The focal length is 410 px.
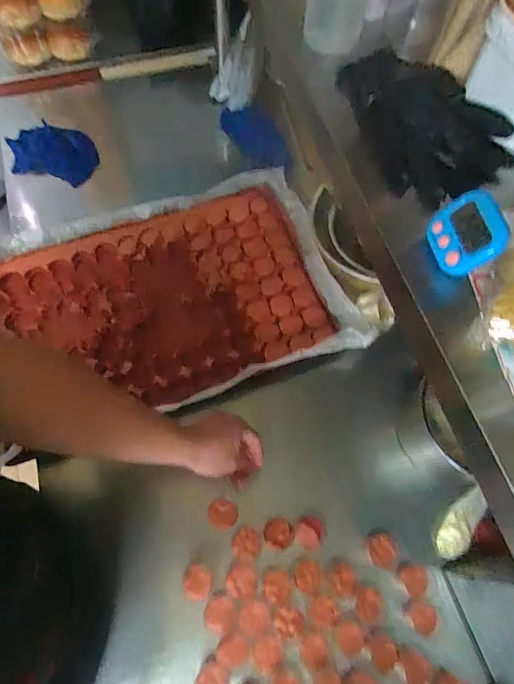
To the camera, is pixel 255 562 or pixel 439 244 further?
pixel 255 562

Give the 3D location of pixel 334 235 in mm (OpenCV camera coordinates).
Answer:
(137, -187, 741)

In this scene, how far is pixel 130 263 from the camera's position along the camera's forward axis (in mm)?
768

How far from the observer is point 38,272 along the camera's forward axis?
0.749m

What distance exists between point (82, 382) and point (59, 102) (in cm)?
93.6

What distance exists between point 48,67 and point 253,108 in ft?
1.644

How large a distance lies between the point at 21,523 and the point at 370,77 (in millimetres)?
695

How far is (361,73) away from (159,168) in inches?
33.69

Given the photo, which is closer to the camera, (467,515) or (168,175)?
(467,515)

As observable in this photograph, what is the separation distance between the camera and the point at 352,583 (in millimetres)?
552

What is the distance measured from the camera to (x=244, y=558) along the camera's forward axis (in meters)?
0.560

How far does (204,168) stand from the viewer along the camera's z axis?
1277 mm

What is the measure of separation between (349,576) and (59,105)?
1.200 meters

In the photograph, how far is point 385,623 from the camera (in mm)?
537

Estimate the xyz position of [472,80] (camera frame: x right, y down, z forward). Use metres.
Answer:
(0.235, -0.285, 0.471)

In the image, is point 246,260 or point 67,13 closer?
point 246,260

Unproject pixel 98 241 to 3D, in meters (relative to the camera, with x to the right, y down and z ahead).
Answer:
(-0.296, -0.185, 0.764)

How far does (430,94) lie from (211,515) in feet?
2.025

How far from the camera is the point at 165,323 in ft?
2.411

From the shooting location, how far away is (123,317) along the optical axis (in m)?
0.744

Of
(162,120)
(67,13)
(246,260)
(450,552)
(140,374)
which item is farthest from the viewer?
(162,120)

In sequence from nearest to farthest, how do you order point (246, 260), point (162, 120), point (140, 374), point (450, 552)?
point (450, 552) → point (140, 374) → point (246, 260) → point (162, 120)

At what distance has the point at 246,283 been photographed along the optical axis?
752mm
